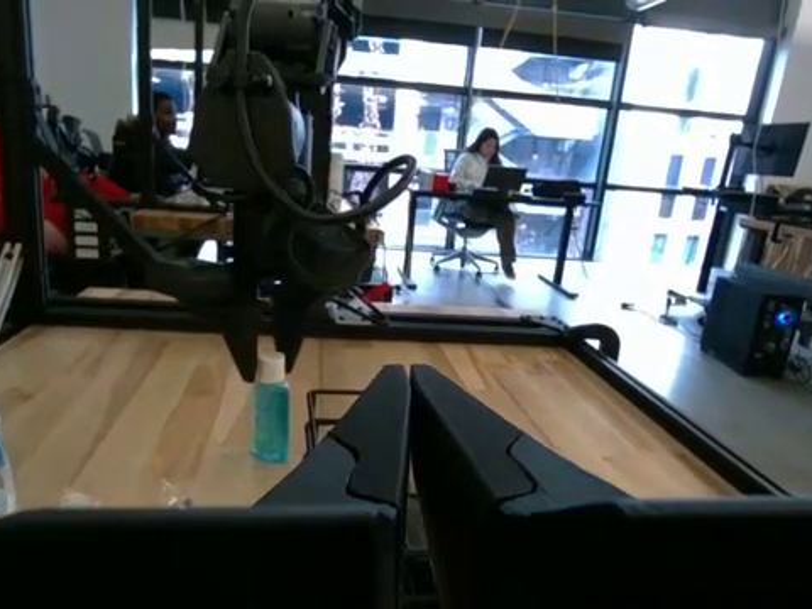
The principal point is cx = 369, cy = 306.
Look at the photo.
What move, in millimeters along the camera axes (x right, y down, z forward), would bring the gripper's fingertips exactly to the small blue bottle? (-86, 53, 330)
